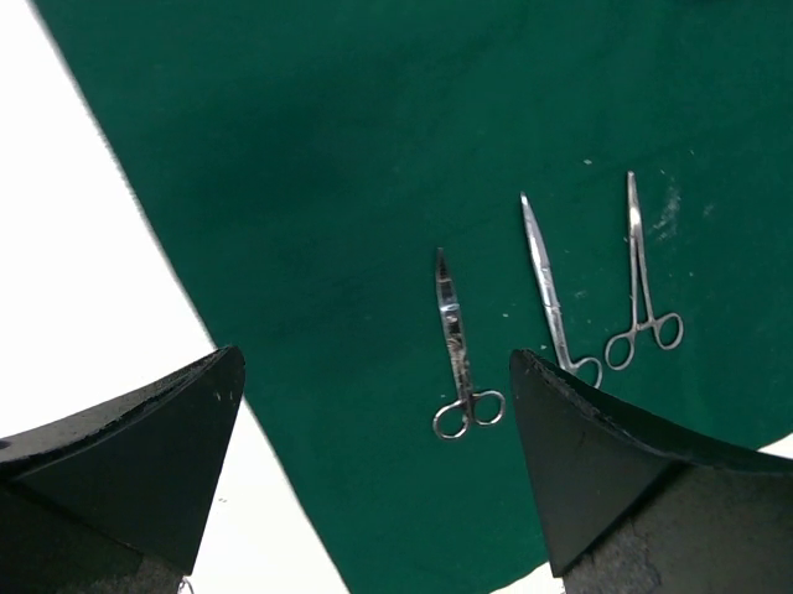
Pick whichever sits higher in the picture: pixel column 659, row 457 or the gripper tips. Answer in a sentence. The gripper tips are higher in the picture.
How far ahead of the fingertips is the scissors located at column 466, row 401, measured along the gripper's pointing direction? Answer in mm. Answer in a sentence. The remaining forward travel before the fingers are even with the scissors located at column 466, row 401 is 74 millimetres.
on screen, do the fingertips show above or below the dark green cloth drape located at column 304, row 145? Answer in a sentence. In the picture, the fingertips are below the dark green cloth drape located at column 304, row 145.
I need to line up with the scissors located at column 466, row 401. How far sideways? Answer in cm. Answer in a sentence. To line the gripper up with the scissors located at column 466, row 401, it needs to move 5.2 centimetres right.
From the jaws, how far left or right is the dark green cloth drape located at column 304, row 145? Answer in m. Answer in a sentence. The off-center distance of the dark green cloth drape located at column 304, row 145 from the gripper centerline is 0.043 metres left.
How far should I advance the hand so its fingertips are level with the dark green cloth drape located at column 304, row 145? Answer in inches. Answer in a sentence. In the pointing direction, the distance still to close between the jaws and the dark green cloth drape located at column 304, row 145 is 5.5 inches.
